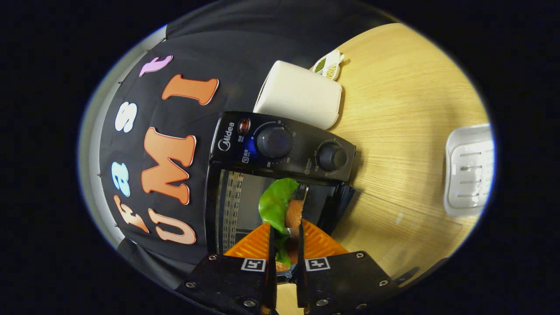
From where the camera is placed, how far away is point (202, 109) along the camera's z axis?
1.654 ft

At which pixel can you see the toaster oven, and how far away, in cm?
(280, 151), 12.5 cm

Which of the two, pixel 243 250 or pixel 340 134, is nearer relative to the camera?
pixel 243 250

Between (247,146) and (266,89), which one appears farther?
(266,89)

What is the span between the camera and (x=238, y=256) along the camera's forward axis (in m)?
0.073

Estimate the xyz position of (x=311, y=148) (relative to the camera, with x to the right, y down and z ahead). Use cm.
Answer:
(2.8, -1.7, 14.2)

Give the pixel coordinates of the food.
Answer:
(280, 205)

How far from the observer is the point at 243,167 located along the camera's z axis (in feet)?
0.416

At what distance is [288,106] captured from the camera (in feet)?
0.698

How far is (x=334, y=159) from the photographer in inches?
5.35

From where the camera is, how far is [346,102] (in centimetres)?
23.1

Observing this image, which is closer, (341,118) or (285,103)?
(285,103)

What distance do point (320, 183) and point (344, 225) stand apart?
0.327 ft

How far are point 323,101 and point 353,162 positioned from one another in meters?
0.125

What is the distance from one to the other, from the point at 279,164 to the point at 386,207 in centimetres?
14.1

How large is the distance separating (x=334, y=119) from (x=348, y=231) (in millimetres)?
215

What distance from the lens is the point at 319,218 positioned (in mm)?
188

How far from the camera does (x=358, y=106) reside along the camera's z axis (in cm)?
20.5

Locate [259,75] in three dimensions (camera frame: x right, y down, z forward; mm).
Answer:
(-118, -475, 547)
